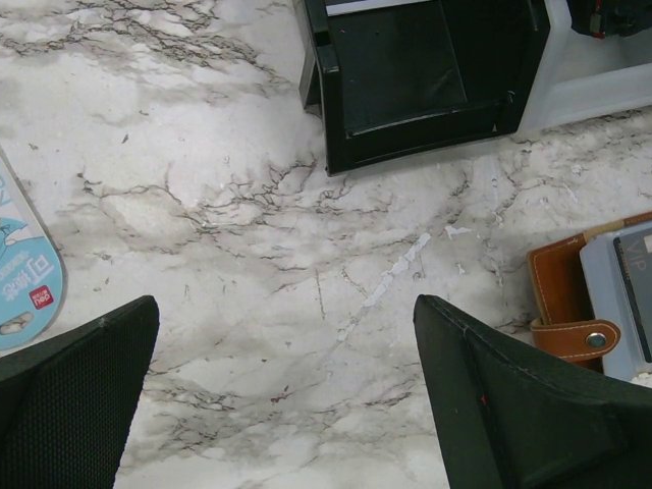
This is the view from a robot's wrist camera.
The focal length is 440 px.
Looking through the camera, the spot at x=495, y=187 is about 30.2 centimetres away.
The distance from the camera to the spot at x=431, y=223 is 29.5 centimetres.
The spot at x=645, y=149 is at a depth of 31.9 centimetres.
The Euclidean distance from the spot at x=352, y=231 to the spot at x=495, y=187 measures 10.2 centimetres.
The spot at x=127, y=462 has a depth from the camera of 26.1 centimetres.
